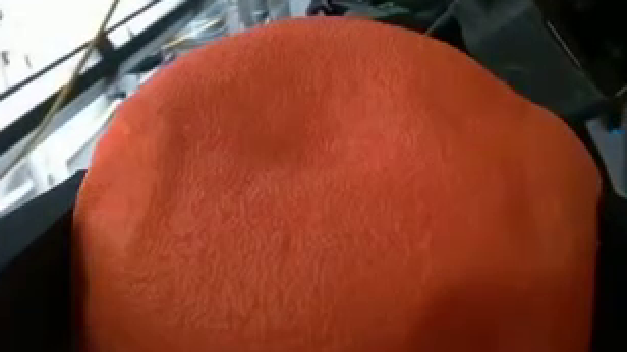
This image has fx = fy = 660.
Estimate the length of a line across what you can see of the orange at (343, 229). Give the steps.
Physical size ≈ 6.5 cm
Edge pixels: (74, 229), (597, 229)
Size in pixels = 597 - 74 = 523 px
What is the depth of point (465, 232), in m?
0.072
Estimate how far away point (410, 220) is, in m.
0.073
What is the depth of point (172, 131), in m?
0.081
